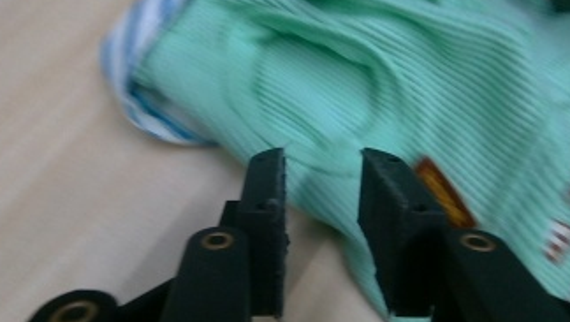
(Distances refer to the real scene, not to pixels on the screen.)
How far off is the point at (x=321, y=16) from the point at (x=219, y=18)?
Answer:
3.9 centimetres
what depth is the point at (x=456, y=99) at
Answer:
14.2 centimetres
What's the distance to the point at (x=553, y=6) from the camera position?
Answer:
15.9 centimetres
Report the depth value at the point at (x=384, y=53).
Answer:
14.1 centimetres
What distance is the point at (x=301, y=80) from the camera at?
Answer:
14.4 centimetres
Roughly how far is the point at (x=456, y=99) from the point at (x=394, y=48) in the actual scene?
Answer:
3.0 centimetres
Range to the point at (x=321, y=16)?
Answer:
14.7 centimetres
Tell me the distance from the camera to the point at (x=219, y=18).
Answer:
14.5 centimetres
